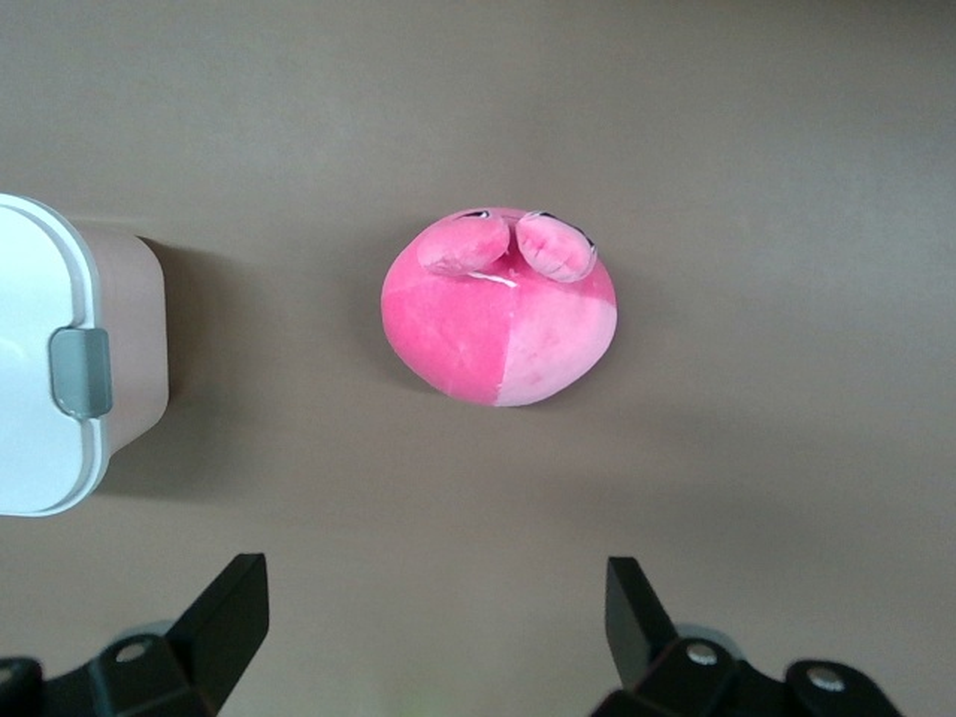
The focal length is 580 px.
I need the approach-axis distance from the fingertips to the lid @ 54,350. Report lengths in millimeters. Approx. 209mm.
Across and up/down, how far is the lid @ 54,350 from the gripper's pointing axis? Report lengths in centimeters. The gripper should go 25.9cm to the left and 4.3cm up.
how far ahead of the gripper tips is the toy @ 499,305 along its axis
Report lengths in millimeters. Close to 243mm.
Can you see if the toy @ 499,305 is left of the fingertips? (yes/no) no
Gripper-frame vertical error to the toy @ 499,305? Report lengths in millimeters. In the tool frame, the vertical correction needed to align with the toy @ 499,305 is 70mm up.
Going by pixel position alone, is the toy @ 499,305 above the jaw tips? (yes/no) Yes.
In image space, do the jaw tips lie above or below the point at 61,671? In the picture, the jaw tips are above the point at 61,671.
